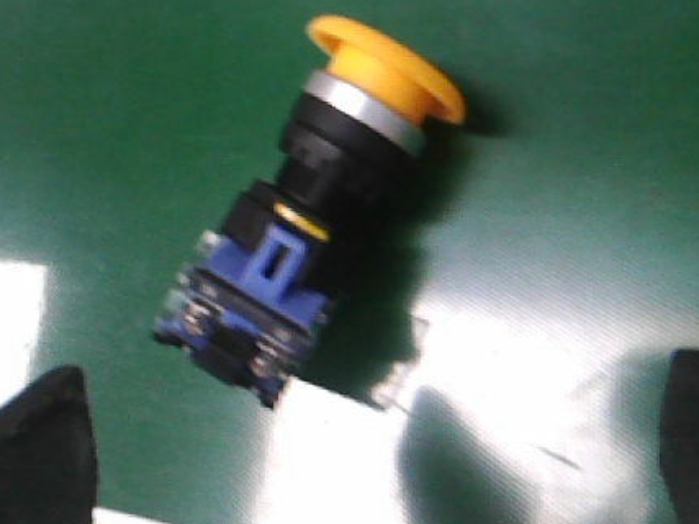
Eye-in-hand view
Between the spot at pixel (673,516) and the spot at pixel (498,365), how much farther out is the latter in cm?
7.3 centimetres more distance.
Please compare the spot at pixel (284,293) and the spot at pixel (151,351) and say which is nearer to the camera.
The spot at pixel (284,293) sits closer.
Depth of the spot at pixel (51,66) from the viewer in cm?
Roughly 24.4 centimetres from the viewpoint.
